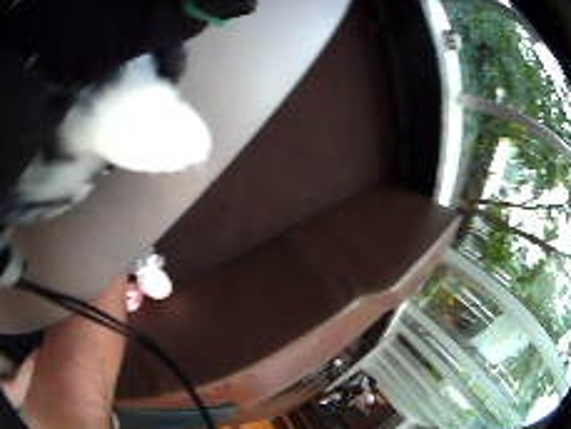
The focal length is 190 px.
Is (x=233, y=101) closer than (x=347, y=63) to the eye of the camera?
Yes

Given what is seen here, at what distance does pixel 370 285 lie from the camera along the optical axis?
497 millimetres

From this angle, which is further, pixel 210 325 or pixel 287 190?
pixel 287 190

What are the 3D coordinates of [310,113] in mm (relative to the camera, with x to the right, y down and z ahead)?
(95, -363, 634)

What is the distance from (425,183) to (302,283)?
33.06 inches

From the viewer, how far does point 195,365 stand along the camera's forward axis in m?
0.35

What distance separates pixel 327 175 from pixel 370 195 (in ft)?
0.95

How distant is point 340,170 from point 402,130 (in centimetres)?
48.9

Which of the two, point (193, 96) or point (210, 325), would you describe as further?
point (210, 325)

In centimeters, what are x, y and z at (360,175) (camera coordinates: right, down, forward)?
(36.3, -18.8, 88.0)

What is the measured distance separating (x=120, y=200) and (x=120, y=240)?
0.089 feet

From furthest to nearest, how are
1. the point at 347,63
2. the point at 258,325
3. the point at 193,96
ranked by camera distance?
the point at 347,63 > the point at 258,325 > the point at 193,96

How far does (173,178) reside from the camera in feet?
0.31

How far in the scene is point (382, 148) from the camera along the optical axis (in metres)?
0.90

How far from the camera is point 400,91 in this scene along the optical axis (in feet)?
2.51

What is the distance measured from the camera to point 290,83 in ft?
0.36

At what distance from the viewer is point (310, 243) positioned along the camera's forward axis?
2.294ft

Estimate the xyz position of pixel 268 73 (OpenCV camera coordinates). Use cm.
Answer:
(-0.9, -8.6, 9.9)

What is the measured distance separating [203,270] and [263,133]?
0.52 metres

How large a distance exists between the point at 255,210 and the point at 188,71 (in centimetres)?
58.5

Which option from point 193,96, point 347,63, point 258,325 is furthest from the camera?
point 347,63

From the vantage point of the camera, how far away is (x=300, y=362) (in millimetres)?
442

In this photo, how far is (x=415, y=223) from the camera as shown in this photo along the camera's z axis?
678mm
